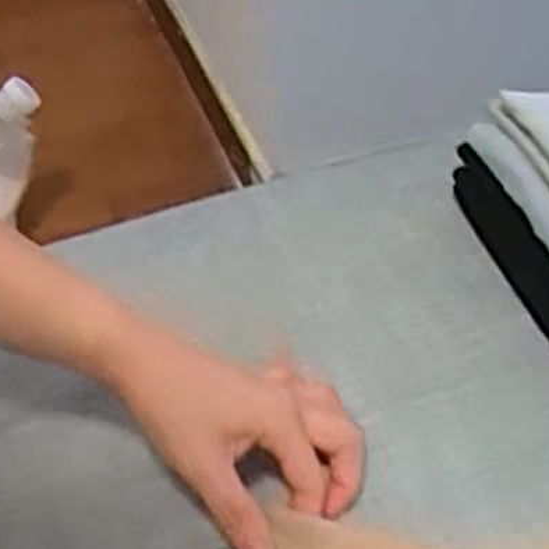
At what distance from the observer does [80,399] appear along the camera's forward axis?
1.822ft

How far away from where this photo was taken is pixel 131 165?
133.8 cm

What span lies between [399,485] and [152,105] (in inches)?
38.09

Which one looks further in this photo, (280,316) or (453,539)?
(280,316)

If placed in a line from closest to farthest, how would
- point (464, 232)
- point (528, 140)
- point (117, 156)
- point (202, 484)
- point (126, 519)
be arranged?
point (202, 484)
point (126, 519)
point (528, 140)
point (464, 232)
point (117, 156)

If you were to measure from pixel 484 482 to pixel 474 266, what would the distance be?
151mm

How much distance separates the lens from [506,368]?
0.582m

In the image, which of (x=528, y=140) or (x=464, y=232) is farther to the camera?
(x=464, y=232)

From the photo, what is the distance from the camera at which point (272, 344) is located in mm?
584

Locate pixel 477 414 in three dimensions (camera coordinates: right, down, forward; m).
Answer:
(0.113, 0.077, 0.561)

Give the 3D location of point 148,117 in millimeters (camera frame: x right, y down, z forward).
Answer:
(-186, -231, 1390)

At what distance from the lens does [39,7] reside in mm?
1604

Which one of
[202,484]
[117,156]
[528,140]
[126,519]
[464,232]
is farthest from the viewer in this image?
[117,156]

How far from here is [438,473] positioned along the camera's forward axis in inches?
21.35

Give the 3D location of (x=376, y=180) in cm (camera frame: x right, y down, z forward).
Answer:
(7.3, -6.8, 68.6)

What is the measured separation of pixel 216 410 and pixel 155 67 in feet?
3.509

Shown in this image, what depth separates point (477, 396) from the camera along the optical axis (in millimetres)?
568

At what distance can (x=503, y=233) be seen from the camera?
2.038 feet

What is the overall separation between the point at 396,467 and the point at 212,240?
19.2 cm

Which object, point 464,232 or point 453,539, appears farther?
point 464,232

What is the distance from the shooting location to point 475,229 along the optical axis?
648mm

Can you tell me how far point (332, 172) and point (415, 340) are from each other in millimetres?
157

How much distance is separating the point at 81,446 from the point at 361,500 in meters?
0.156
